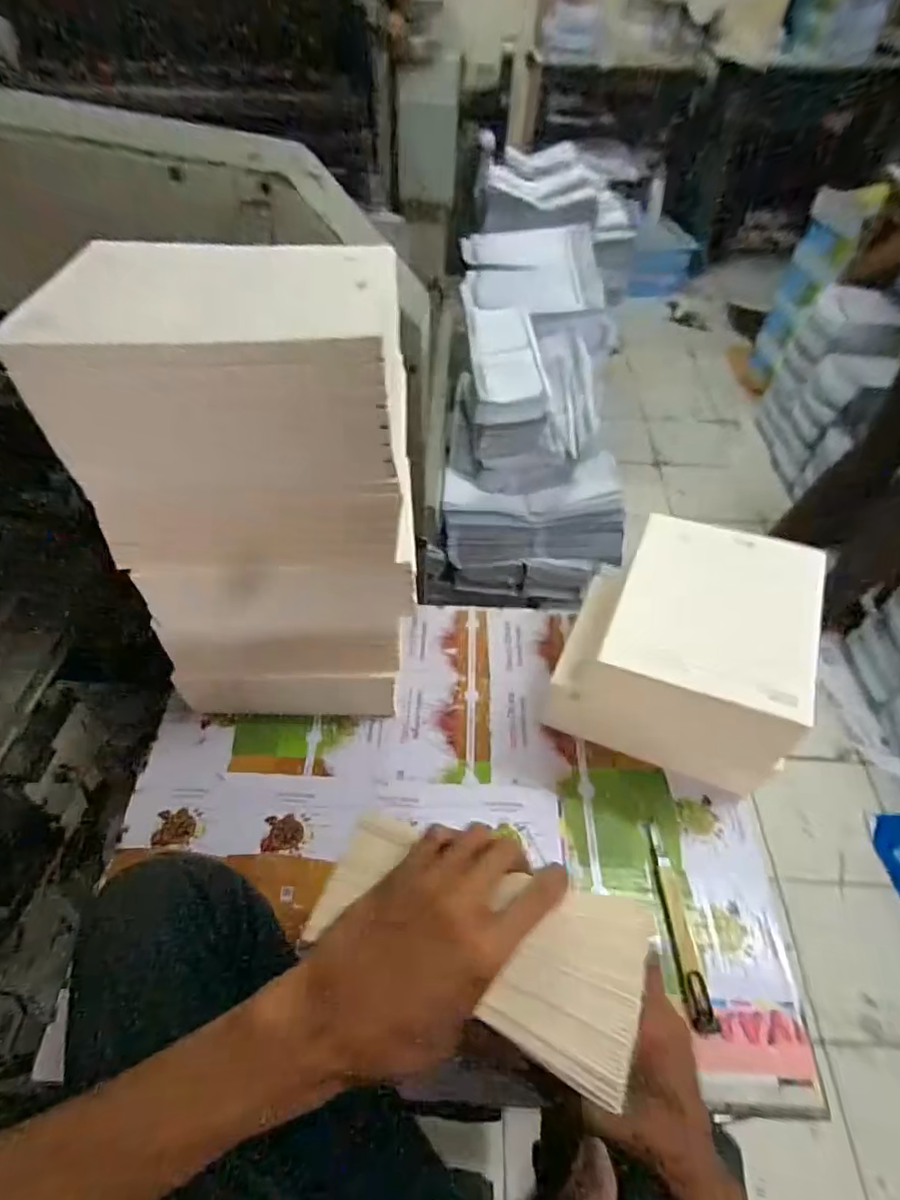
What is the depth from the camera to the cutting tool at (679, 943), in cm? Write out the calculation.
Edges: (648, 825), (707, 1036)
True size parallel to the image plane ≈ 19.1 cm
Size in pixels = sqrt((707 - 648)^2 + (1036 - 825)^2) = 219 px
Focal length ≈ 580 px
Depth = focal length * true size / size in pixels = 580 * 19.1 / 219 = 50.6 cm
